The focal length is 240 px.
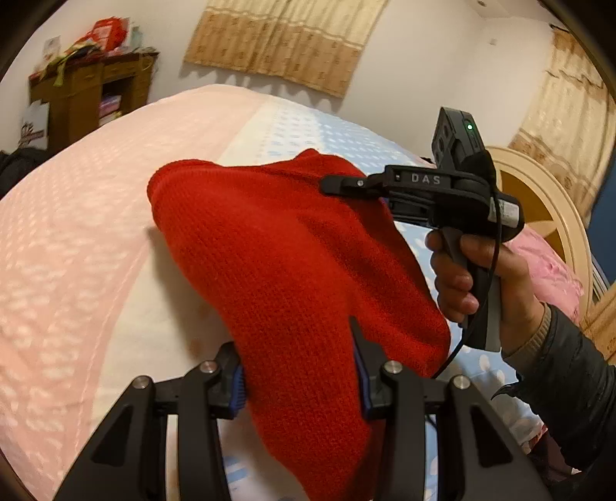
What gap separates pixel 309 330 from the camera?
0.264 feet

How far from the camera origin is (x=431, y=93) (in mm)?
1341

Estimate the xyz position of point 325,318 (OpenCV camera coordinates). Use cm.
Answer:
(0.8, 2.0, 8.4)

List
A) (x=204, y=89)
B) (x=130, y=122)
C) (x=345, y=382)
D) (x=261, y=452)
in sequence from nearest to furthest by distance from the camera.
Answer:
1. (x=345, y=382)
2. (x=261, y=452)
3. (x=130, y=122)
4. (x=204, y=89)

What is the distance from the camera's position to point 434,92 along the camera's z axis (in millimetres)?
1328

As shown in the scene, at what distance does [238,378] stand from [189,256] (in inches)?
2.21

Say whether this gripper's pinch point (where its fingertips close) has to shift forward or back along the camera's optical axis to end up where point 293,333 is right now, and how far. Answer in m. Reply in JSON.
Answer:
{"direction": "back", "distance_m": 0.051}

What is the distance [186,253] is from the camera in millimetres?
97

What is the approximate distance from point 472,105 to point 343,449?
2037mm

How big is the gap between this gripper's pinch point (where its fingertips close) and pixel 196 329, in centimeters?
6.8

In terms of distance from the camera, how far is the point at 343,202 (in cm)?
16.1

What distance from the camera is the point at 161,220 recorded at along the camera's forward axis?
120 millimetres

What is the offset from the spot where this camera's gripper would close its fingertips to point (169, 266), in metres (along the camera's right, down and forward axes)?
(-0.100, -0.032, 0.027)

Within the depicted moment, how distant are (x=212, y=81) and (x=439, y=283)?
78.35 inches

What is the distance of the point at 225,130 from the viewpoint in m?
0.389

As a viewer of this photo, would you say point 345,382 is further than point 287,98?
No

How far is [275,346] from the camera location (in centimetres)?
7.9

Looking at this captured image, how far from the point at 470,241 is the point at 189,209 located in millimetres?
182

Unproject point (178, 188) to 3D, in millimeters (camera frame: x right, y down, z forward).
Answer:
(-72, -43, 118)

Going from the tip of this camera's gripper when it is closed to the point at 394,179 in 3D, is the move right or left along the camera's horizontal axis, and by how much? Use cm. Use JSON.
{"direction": "right", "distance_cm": 6.0}

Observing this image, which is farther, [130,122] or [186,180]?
[130,122]

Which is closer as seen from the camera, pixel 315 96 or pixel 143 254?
pixel 143 254

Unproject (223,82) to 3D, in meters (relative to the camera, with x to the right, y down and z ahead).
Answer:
(-0.611, -1.387, 1.330)

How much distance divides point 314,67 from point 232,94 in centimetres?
104.0

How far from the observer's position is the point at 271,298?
84mm

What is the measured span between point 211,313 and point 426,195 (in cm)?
16.4

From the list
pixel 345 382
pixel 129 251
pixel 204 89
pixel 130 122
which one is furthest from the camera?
pixel 204 89
